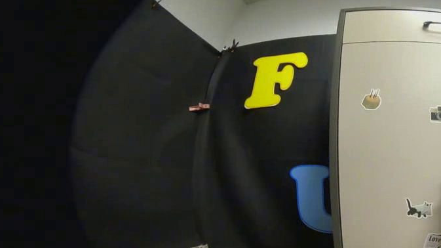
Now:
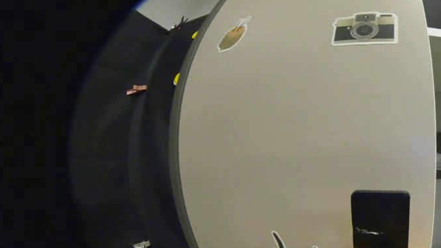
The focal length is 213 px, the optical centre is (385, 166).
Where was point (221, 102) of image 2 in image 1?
[374, 139]
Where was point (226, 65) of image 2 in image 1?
[370, 119]
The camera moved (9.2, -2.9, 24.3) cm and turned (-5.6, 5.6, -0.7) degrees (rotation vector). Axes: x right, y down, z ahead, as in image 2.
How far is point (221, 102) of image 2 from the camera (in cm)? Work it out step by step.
Match in image 1: (374, 139)
Lens distortion: too large to triangulate
Depth by eye ≈ 14.4 cm
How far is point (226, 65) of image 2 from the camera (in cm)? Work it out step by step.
Match in image 1: (370, 119)
Lens distortion: too large to triangulate
Depth by eye ≈ 14.2 cm
